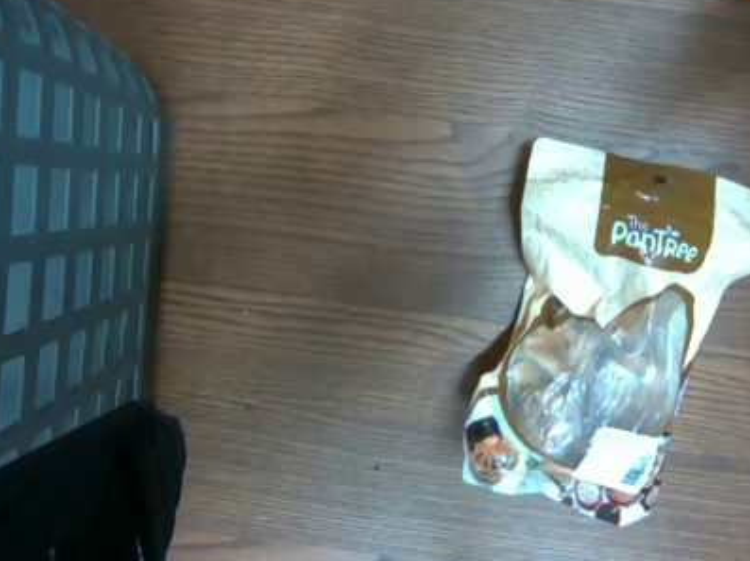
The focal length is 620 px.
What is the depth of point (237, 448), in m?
0.397
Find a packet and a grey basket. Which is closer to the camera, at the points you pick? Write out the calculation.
Packet: pixel (641, 231), depth ~ 34.8 cm
Grey basket: pixel (16, 133), depth ~ 21.9 cm
Comparison: 21.9 < 34.8
Closer to the camera: grey basket
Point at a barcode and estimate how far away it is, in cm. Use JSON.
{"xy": [633, 476], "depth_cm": 37.2}
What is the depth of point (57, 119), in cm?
24.5
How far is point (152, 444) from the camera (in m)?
0.093
